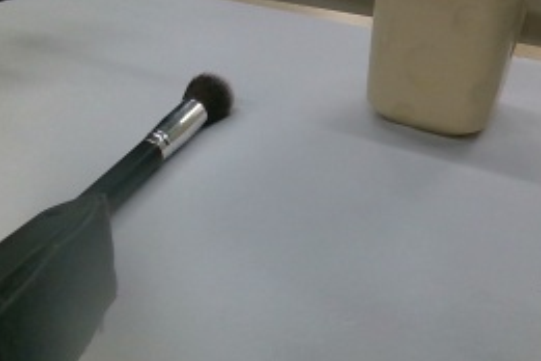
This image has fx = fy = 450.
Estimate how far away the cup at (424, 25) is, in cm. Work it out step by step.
True span ≈ 8.3 cm
Opposite edges: (373, 18), (516, 39)
Apparent span = sqrt((516 - 373)^2 + (39 - 18)^2) = 145 px
Depth = focal length * true span / apparent span = 450 * 8.3 / 145 = 25.8 cm
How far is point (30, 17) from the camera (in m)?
0.512
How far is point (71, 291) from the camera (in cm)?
7.3
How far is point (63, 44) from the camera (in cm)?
43.6
